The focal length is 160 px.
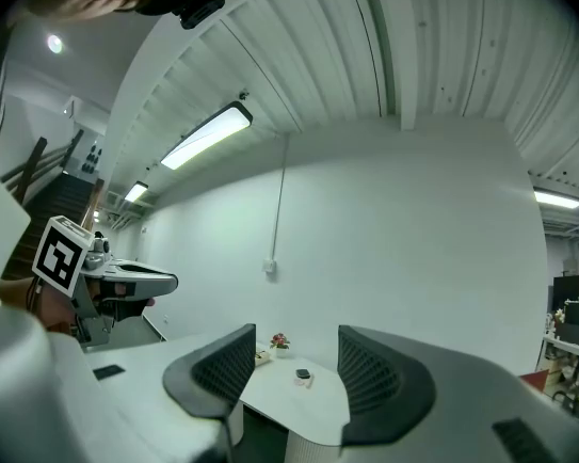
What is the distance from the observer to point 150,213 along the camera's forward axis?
306.4 cm

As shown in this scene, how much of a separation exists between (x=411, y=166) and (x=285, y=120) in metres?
1.15

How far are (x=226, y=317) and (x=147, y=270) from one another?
1321mm

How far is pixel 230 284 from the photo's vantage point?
1342mm

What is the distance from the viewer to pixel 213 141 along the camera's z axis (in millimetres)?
1186

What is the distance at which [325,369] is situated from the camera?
28.59 inches

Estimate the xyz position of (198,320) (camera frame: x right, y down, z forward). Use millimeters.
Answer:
(-975, 932, 1426)

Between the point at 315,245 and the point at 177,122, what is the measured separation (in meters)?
1.89

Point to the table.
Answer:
[300,412]

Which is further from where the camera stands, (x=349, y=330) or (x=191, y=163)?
(x=191, y=163)

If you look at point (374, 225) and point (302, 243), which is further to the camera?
point (302, 243)

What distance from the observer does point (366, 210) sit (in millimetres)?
989

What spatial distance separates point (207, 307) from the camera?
1.41 metres

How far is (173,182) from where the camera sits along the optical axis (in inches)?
102.03

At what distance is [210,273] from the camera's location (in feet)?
4.93

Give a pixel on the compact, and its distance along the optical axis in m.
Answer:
(302, 373), 0.665 m

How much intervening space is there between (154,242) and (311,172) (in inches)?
122.46

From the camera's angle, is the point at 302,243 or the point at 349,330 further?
the point at 302,243

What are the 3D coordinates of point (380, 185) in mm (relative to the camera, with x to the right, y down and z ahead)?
(609, -322, 990)
